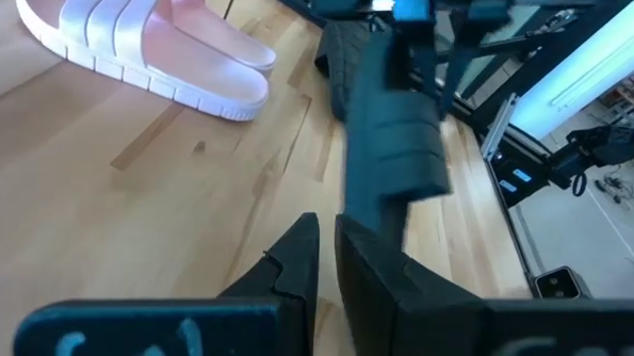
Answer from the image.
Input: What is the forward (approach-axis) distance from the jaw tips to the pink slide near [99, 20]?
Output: 233 millimetres ahead.
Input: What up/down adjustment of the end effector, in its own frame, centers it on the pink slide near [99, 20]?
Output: Go 74 millimetres up.
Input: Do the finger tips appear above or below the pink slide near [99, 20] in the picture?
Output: In the picture, the finger tips are below the pink slide near [99, 20].
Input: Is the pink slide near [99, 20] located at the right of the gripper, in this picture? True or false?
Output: false
